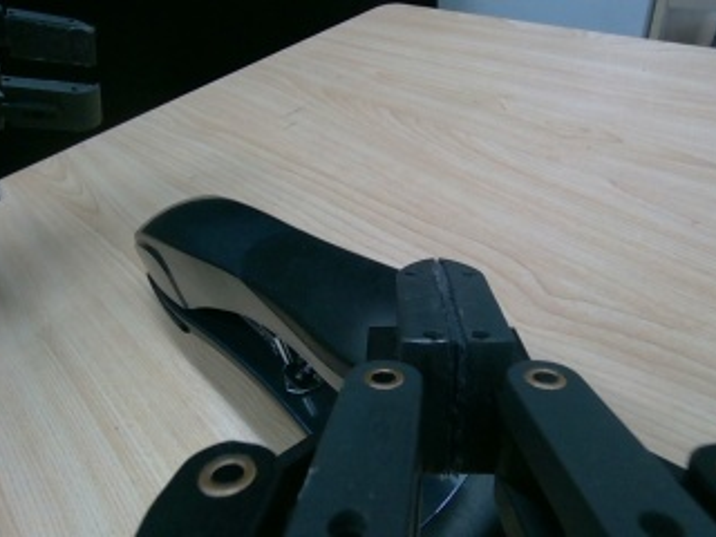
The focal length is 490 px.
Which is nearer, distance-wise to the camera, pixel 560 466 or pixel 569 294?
pixel 560 466

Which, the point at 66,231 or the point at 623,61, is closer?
the point at 66,231

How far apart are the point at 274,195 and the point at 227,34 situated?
479mm

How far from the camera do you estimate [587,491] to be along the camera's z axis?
0.155 feet

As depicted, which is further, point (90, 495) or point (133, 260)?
point (133, 260)

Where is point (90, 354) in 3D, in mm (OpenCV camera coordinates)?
(-146, 48, 278)

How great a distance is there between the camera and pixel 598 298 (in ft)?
0.788

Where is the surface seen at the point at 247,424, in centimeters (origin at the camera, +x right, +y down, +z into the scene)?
(-5.0, 7.2, 22.8)

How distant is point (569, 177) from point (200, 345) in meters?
0.254

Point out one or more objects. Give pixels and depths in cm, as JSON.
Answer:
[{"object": "stapler", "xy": [258, 269], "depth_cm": 17.5}]

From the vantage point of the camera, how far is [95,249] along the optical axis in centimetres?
35.2

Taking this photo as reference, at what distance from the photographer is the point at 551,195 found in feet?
1.007

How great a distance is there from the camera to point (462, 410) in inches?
2.87

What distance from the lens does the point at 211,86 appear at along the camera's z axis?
1.788 feet

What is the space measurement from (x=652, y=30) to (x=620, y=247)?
1.313m

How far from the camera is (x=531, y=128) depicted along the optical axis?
371mm

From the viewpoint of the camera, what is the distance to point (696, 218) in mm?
268

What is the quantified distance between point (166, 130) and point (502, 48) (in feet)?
1.132
